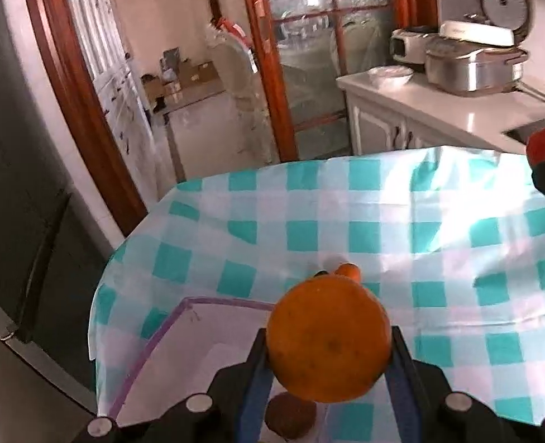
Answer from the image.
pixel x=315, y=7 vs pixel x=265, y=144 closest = pixel x=315, y=7
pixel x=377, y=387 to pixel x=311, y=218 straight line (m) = 0.3
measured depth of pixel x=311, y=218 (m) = 0.6
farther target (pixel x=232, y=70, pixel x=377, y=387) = pixel x=232, y=70
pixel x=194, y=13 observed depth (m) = 4.8
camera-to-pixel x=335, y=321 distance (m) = 0.1
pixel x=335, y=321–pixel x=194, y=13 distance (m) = 6.0
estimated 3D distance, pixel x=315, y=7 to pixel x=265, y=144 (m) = 1.3
